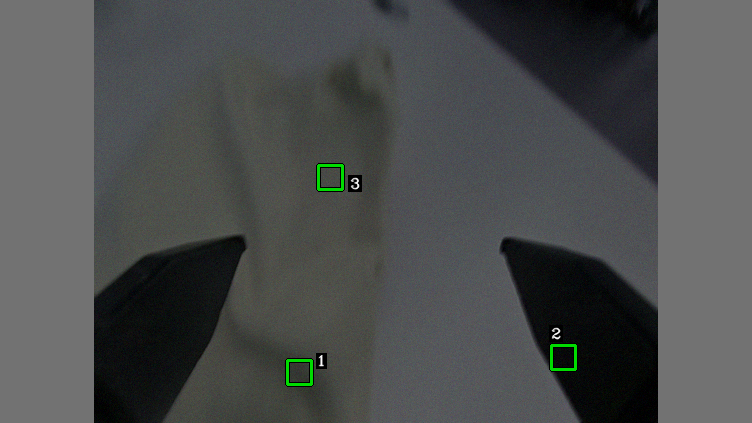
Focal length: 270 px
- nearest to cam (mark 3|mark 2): mark 2
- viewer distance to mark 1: 154 mm
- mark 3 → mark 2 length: 200 mm
